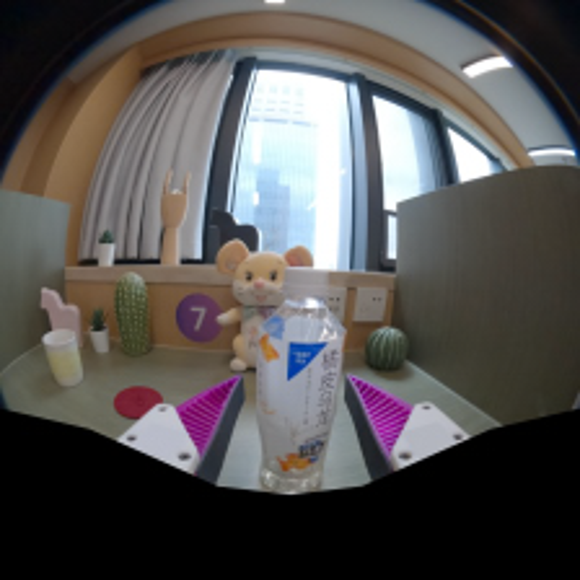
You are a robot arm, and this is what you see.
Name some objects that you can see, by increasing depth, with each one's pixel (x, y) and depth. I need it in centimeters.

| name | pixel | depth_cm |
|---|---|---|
| red round coaster | [135, 402] | 25.2 |
| tall green cactus | [130, 304] | 39.1 |
| mouse plush toy | [257, 278] | 41.2 |
| round green cactus | [387, 348] | 42.5 |
| small potted plant | [107, 239] | 45.1 |
| white power socket | [335, 299] | 53.3 |
| wooden hand model | [172, 203] | 53.4 |
| white power socket | [368, 301] | 54.7 |

